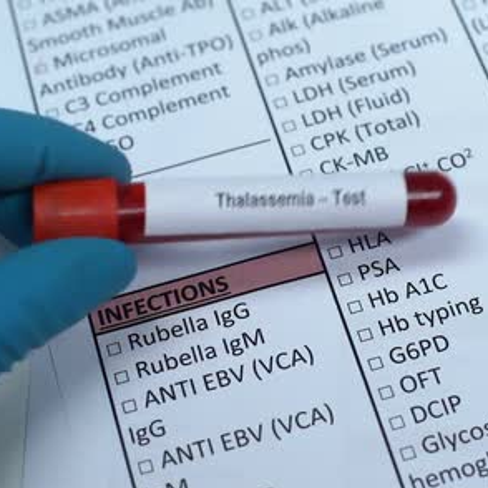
Input: Let's figure out how wide the blood collection tube at (239, 206) is.
Output: 1.2 cm
Input: The length of the blood collection tube at (239, 206) is what?
1. 24.0 cm
2. 8.6 cm
3. 14.3 cm
Output: 2. 8.6 cm
Input: What's the end-to-end length of the red tube cap at (77, 209)?
Output: 1.7 cm
Input: Tell me how far into the scene the blood collection tube at (239, 206) sits, measured from the camera.
1. 29.2 cm
2. 9.4 cm
3. 16.5 cm
4. 5.3 cm
Output: 1. 29.2 cm
